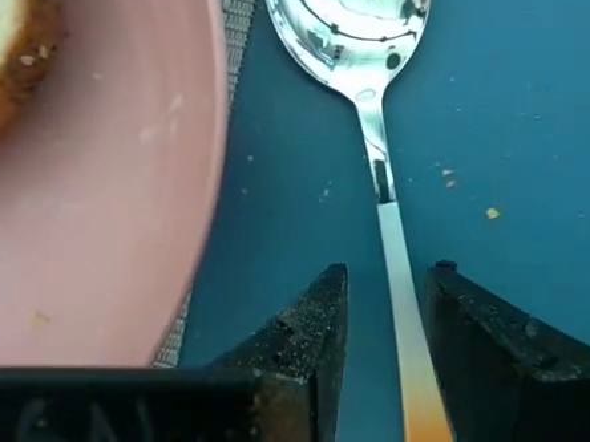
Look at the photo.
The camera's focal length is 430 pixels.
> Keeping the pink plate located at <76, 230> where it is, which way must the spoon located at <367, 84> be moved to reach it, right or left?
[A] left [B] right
[A] left
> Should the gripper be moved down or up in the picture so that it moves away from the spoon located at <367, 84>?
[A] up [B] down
[B] down
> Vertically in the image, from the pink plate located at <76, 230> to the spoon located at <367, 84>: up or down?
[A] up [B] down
[A] up
